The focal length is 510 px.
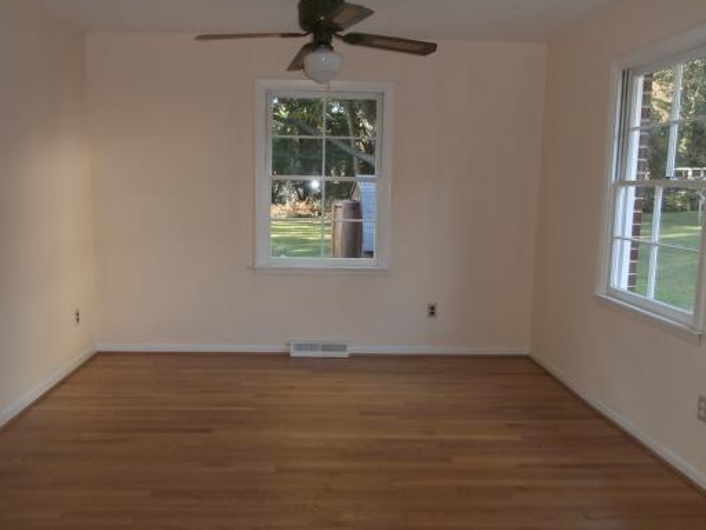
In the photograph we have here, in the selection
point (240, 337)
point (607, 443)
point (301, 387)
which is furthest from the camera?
point (240, 337)

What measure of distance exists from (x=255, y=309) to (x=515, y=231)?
7.22ft

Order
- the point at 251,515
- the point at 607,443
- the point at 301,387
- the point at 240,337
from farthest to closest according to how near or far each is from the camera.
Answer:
the point at 240,337 → the point at 301,387 → the point at 607,443 → the point at 251,515

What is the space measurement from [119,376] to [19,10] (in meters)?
2.45

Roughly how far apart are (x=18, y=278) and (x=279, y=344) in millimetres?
1962

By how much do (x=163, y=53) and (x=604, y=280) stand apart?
3.48 m

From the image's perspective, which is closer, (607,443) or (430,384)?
(607,443)

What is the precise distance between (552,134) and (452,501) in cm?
280

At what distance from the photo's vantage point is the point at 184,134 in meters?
3.88

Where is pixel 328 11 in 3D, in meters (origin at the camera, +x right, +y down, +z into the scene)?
(-0.11, -1.14, 2.28)

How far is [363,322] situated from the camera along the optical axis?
4.26 m

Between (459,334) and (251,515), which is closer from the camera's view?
(251,515)

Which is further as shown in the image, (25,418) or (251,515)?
(25,418)

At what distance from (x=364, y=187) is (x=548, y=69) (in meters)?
1.66

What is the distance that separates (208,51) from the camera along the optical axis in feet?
12.4

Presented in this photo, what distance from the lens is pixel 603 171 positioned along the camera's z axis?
10.7 feet

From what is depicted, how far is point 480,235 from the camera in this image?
421 cm

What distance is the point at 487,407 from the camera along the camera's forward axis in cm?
336

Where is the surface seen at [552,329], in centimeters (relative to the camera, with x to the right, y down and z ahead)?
(150, 48, 400)

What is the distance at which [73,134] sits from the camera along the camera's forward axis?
3599 mm

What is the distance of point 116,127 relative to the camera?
12.6ft

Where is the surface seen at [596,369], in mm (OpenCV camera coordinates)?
(1543, 659, 3400)

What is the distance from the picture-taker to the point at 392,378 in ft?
12.4
